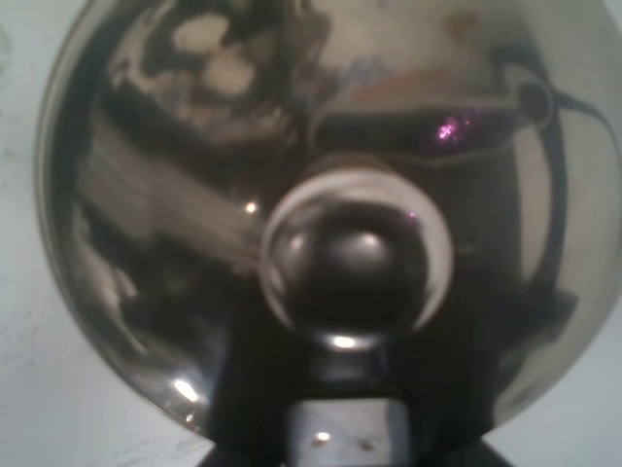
- depth of pixel <32, 442> (cm): 29.8
- pixel <10, 321> distance from lens (cm): 23.1
- Distance (pixel <32, 442>, pixel <22, 91>) (cm): 20.3
- lens-to-pixel <93, 378> distance (cm): 28.7
- pixel <15, 186> → pixel <26, 208> length (cm): 1.1
- farther one between pixel <22, 91> and pixel <26, 208>: pixel <26, 208>
- pixel <15, 186> compared to pixel <147, 412>, nearer: pixel <15, 186>
